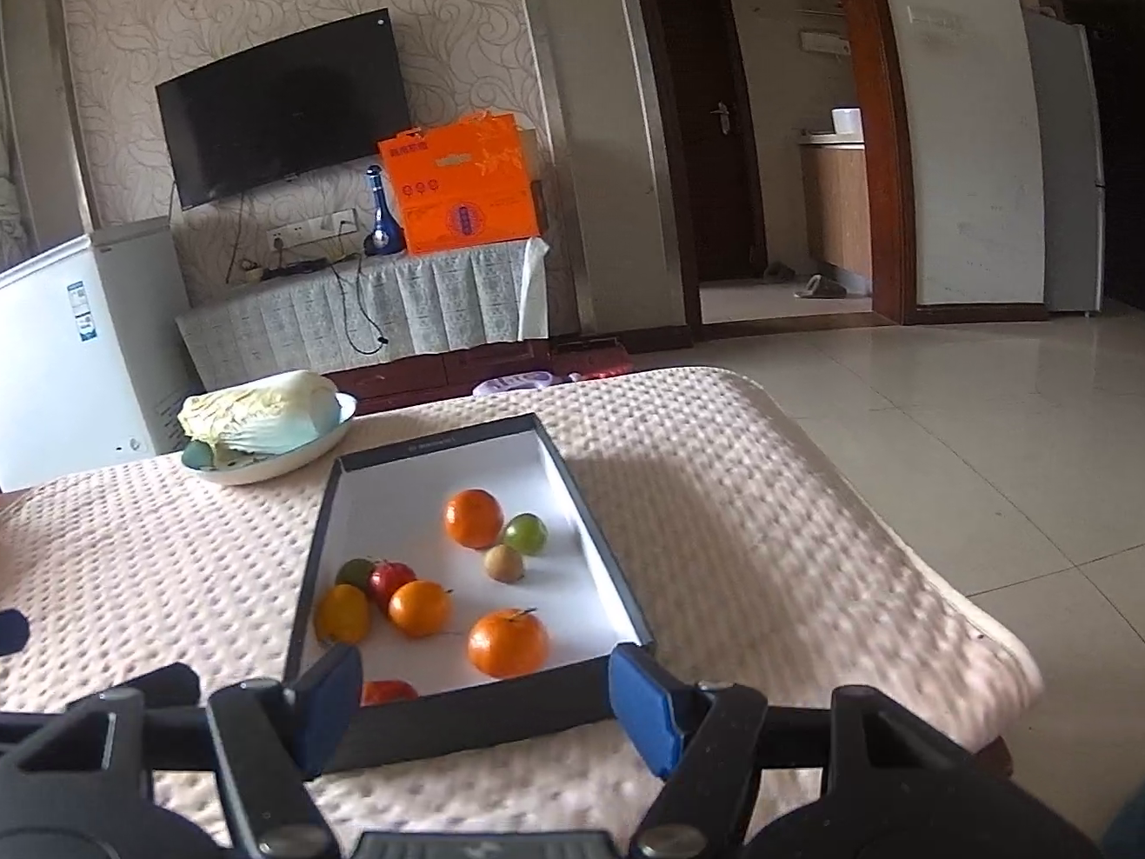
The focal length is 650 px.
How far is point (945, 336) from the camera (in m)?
2.075
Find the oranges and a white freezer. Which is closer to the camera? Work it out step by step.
Oranges: at (509, 642), depth ~ 31.1 cm
White freezer: at (59, 355), depth ~ 177.7 cm
Comparison: 31.1 < 177.7
Answer: oranges
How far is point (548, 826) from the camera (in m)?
0.226
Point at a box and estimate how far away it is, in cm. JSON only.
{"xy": [561, 479], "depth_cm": 44.1}
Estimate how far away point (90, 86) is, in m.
1.885
